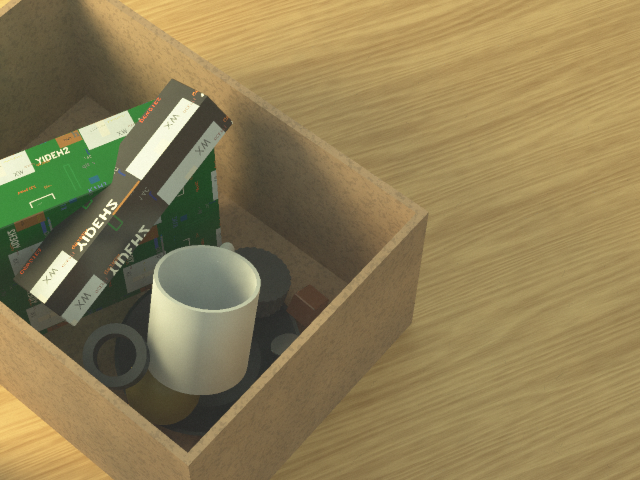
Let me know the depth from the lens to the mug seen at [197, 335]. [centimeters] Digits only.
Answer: 100.1
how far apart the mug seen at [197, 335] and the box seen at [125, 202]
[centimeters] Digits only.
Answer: 11.0
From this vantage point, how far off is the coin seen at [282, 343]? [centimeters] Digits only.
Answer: 112.5
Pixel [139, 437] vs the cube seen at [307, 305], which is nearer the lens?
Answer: pixel [139, 437]
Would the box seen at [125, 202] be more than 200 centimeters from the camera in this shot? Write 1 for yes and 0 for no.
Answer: 0
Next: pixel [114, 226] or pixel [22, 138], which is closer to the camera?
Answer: pixel [114, 226]
